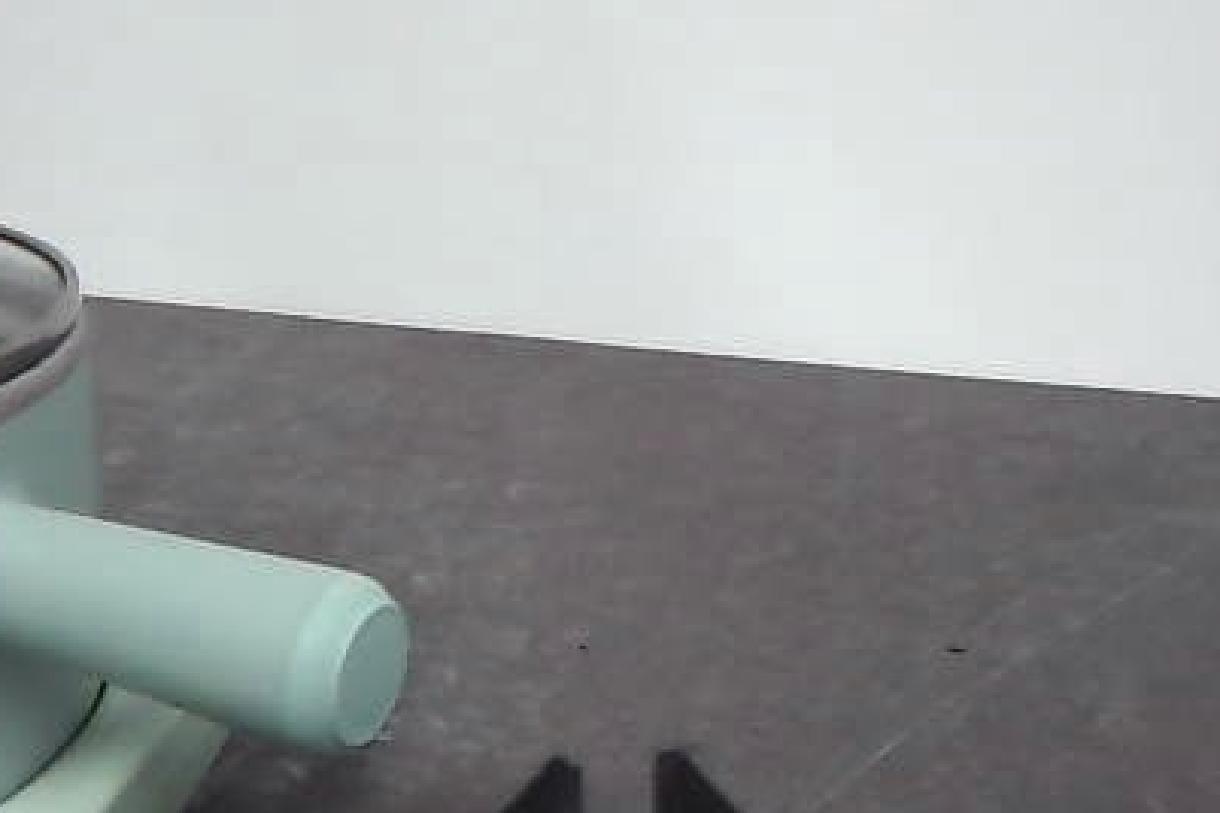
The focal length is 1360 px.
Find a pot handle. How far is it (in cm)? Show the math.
Location: (168, 614)
Edges: (149, 694), (188, 538)
Size in pixels = √((188 − 149)² + (694 − 538)²) = 161 px
True size ≈ 2.8 cm
Depth = focal length × true size ÷ size in pixels = 1360 × 2.8 ÷ 161 = 23.7 cm
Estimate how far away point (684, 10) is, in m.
0.686
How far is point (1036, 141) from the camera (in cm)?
68.9
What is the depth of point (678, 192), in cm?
72.2
